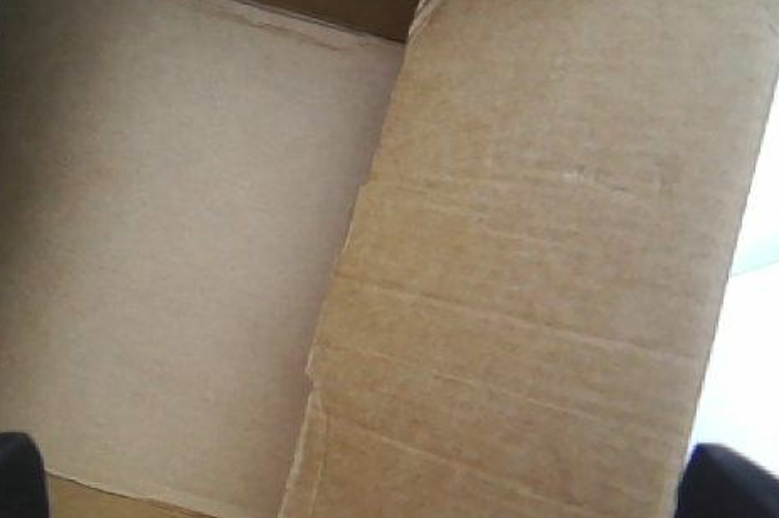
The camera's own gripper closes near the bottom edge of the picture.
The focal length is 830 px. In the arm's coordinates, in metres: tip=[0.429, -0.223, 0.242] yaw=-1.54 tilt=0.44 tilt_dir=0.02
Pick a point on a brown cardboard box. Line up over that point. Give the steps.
Brown cardboard box: at (121, 300)
Spot straight below the gripper: (352, 411)
Error right in the image ≈ -0.080 m
Error up in the image ≈ 0.037 m
Image right, in the arm's axes = (cos(yaw), sin(yaw)) = (cos(-1.54), sin(-1.54)) = (0.031, -1.000)
Image up, in the arm's axes = (-sin(yaw), cos(yaw)) = (1.000, 0.031)
Move = error right × image right + error up × image up = -0.080 × (0.031, -1.000) + 0.037 × (1.000, 0.031) = (0.035, 0.081) m
Goal = tip + move = (0.429, -0.223) + (0.035, 0.081) = (0.464, -0.142) m
Distance to move = √(0.035² + 0.081²) = 0.088 m
Lined up before moving (within 0.02 m)? 0.088 ≥ 0.02, so no
